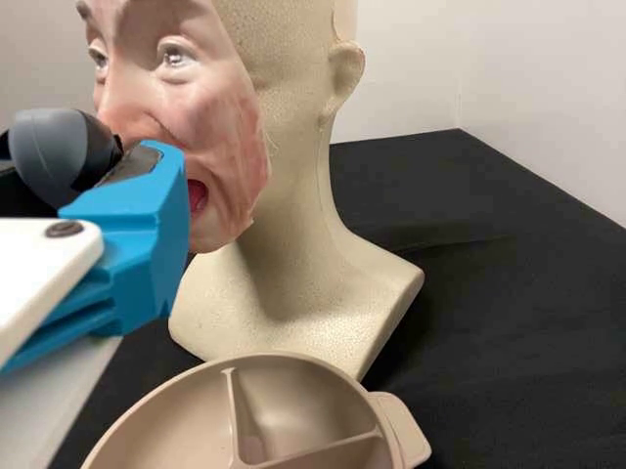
<question>Is the surface at (413, 52) or is the surface at (298, 223) the farther one from the camera?</question>
<answer>Checking the surface at (413, 52) against the surface at (298, 223), the farther from the camera turns out to be the surface at (413, 52).</answer>
<question>Is the surface at (609, 72) or is the surface at (332, 337) the farther one from the camera?</question>
<answer>Checking the surface at (609, 72) against the surface at (332, 337), the farther from the camera turns out to be the surface at (609, 72).</answer>
<question>Is the surface at (116, 363) or is the surface at (34, 48) the farther one from the camera?</question>
<answer>Checking the surface at (116, 363) against the surface at (34, 48), the farther from the camera turns out to be the surface at (34, 48).</answer>
<question>Tell me the distance from the camera to the surface at (576, 263).</question>
<answer>The surface at (576, 263) appears at a camera distance of 0.437 m.</answer>
<question>Distance of the surface at (34, 48) relative to the surface at (609, 72)?</question>
<answer>The real-world distance between the surface at (609, 72) and the surface at (34, 48) is approximately 0.978 m.</answer>
<question>Could you tell me how far apart the surface at (332, 337) and the surface at (576, 263) really are?</question>
<answer>A string stretched from the surface at (332, 337) to the surface at (576, 263) would measure 0.281 m.</answer>
<question>Not the pixel distance, the real one: how far is the surface at (116, 363) from the surface at (413, 52)?</question>
<answer>The segment joining the surface at (116, 363) and the surface at (413, 52) has a length of 0.789 m.</answer>
